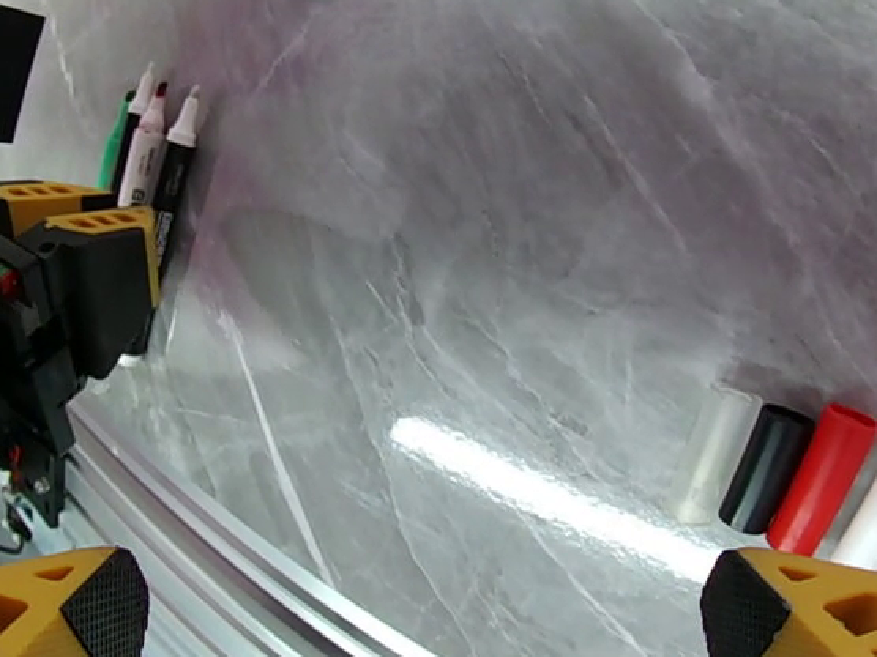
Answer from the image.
Query: which way to nudge the arm for the black cap at (773, 454), left or right
Result: right
Query: What distance along the pointing axis separates the jaws from the red pen cap at (844, 437)?
Result: roughly 4 centimetres
Query: Is the red pen cap at (844, 437) located on the left relative to the gripper in this image?
Result: no
Query: how far forward along the approach axis is the black cap at (773, 454) relative to the finger tips
Result: roughly 5 centimetres
